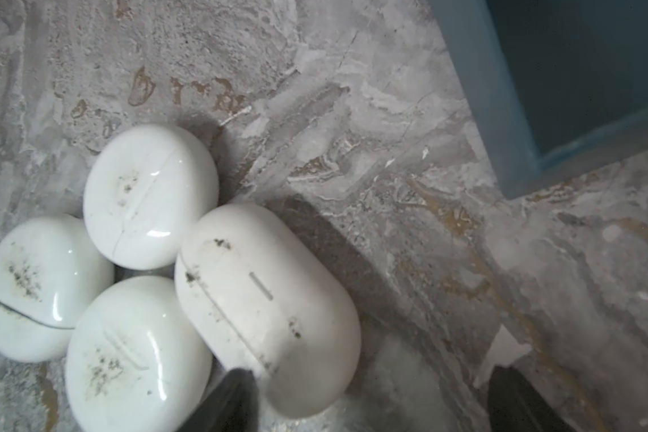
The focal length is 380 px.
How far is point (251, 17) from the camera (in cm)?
15.9
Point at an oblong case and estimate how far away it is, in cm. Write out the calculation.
Position in the image: (265, 301)
Edges: (192, 228), (344, 391)
Size in the image = √((344 - 192)² + (391 - 228)²) = 223 px
Physical size ≈ 6.4 cm
Distance = focal length · physical size / size in the image = 380 · 6.4 / 223 = 10.9 cm
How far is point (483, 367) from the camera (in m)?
0.11
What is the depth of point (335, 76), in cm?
14.4
